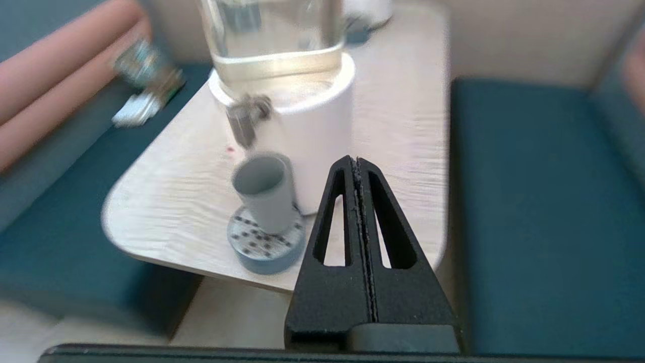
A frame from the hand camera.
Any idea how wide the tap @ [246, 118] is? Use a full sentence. From the image, the width of the tap @ [246, 118] is estimated at 4.0 cm.
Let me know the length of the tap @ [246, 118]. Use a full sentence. The longest side of the tap @ [246, 118] is approximately 5.7 cm.
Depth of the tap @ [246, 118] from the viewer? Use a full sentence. Judging by eye, the tap @ [246, 118] is 38.4 cm from the camera.
